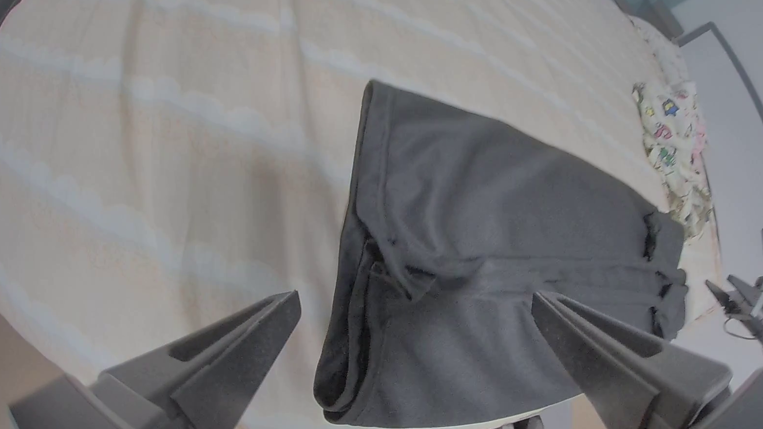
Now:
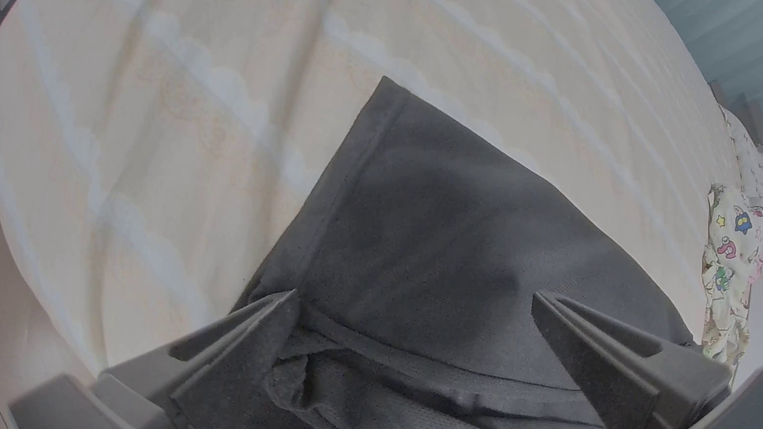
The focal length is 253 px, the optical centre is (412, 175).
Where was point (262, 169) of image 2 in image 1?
[311, 175]
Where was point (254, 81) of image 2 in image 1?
[271, 111]
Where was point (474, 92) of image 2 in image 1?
[429, 71]
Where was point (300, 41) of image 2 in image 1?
[292, 69]
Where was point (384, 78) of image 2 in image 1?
[372, 81]
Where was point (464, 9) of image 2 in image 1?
[398, 8]
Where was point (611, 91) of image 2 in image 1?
[524, 37]
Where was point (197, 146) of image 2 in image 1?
[248, 177]
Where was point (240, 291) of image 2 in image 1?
[336, 266]
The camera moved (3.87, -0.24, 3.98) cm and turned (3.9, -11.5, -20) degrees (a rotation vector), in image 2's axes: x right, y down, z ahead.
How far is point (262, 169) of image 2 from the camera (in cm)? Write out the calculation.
Match in image 1: (311, 175)
Lens distortion: too large to triangulate
Depth ≈ 9.9 cm
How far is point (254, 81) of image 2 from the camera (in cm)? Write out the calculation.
Match in image 1: (271, 111)
Lens distortion: too large to triangulate
Depth ≈ 10.5 cm
